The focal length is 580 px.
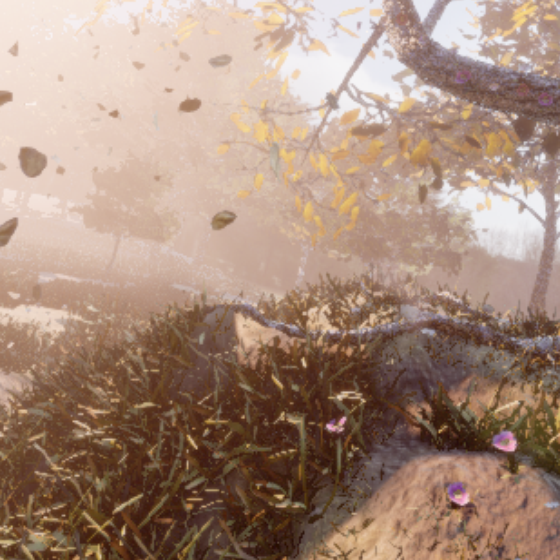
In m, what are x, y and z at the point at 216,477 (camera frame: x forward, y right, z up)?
(9.25, -0.91, -2.82)

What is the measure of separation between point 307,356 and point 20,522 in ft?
17.3

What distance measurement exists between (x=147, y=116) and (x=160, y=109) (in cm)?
391

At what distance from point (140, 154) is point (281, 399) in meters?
46.1

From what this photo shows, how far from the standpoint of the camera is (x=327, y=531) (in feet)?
26.3

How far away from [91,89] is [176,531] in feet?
229

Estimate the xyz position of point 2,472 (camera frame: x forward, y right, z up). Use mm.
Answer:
(11710, -5075, -3398)

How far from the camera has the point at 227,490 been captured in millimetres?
9316

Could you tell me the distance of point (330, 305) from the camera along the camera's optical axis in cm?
1506

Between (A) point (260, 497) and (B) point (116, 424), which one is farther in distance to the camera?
(B) point (116, 424)

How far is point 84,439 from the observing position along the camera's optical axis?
10911mm

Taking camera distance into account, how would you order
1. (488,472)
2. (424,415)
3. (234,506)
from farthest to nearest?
(424,415)
(234,506)
(488,472)

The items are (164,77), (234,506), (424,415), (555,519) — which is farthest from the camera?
(164,77)

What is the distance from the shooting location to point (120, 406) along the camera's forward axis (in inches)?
391

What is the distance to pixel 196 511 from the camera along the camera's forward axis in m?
9.39

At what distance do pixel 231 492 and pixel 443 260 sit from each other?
4025cm

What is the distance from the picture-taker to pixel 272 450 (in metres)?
9.16

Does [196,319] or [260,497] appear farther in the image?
[196,319]

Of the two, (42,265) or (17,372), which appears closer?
(17,372)

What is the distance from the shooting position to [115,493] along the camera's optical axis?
9.12 metres

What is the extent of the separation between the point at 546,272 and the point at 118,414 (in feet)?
112

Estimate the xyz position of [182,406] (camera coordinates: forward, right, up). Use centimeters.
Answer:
(974, -152, -191)

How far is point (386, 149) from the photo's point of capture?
4550 cm
